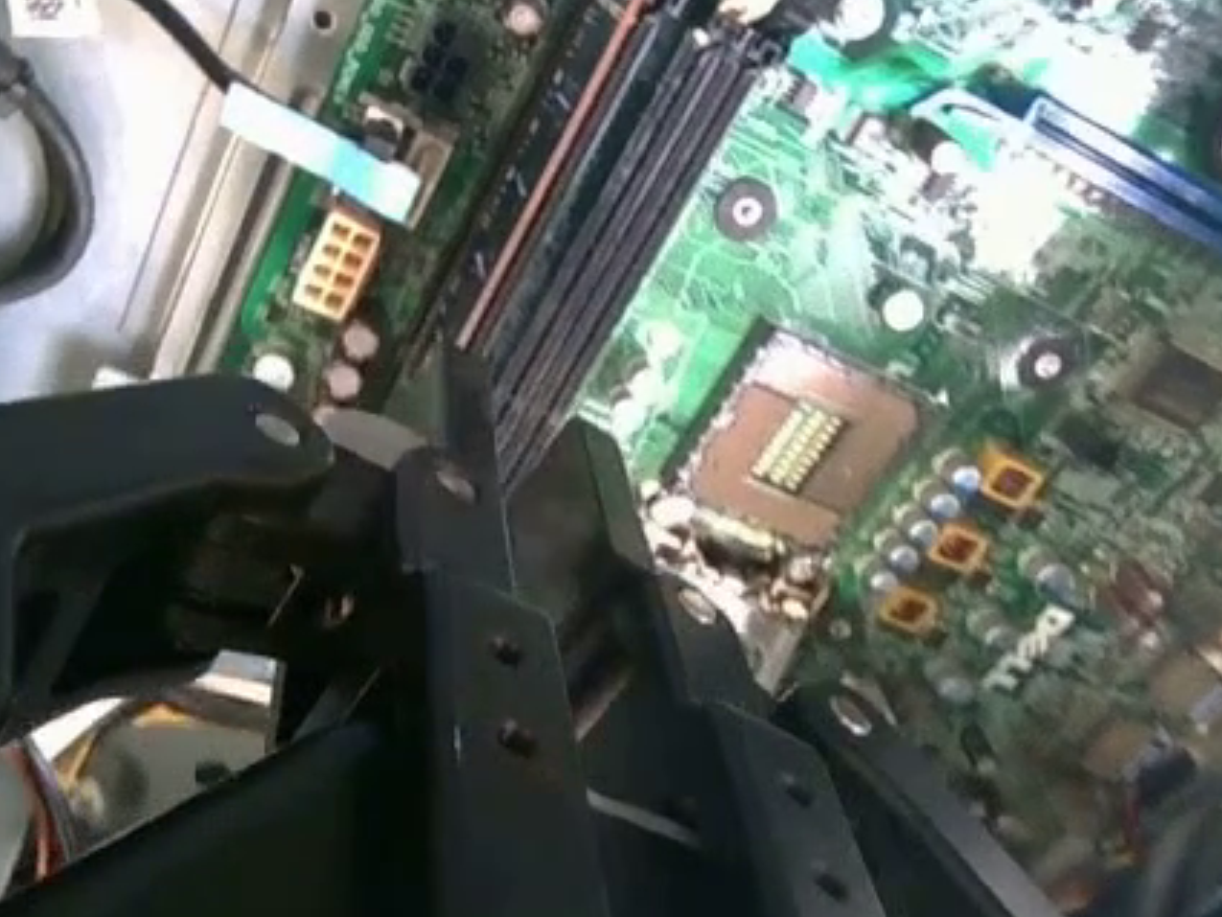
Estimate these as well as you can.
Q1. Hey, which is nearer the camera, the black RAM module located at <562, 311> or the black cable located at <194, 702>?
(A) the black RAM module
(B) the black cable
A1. A

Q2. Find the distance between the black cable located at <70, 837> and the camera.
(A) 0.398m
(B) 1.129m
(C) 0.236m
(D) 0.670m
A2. C

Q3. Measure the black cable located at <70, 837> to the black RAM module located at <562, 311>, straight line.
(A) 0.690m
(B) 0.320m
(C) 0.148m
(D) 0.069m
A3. C

